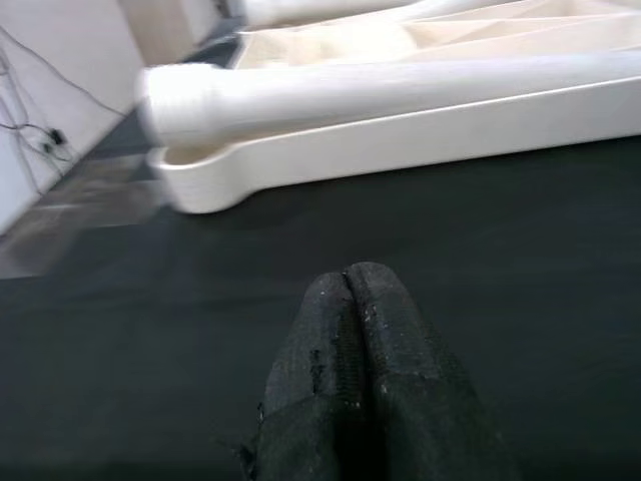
Need depth of the spot at pixel <410, 28> from the camera.
1: 412 mm 2: 876 mm
1
Between the spot at pixel <482, 157> and the spot at pixel <408, 325>, what's closest to the camera?
1: the spot at pixel <482, 157> 2: the spot at pixel <408, 325>
2
How far back from the lens is the spot at pixel <341, 31>?
1: 441 mm 2: 202 mm
1
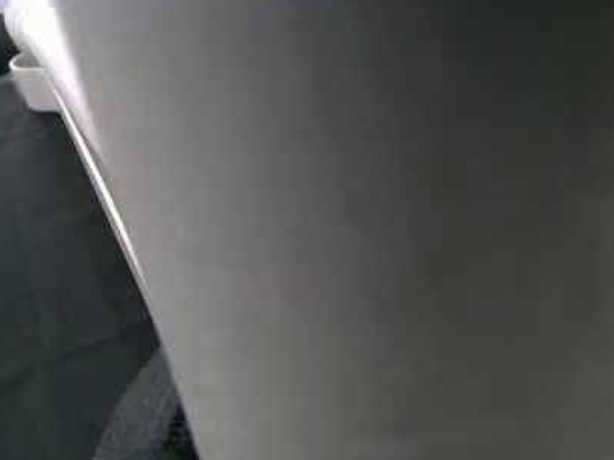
Need depth of the spot at pixel <484, 56> from the camera.
1: 39 mm 2: 81 mm 3: 169 mm 4: 353 mm
1
How far back from the lens is the spot at pixel <517, 410>?
1: 54 mm 2: 34 mm
1
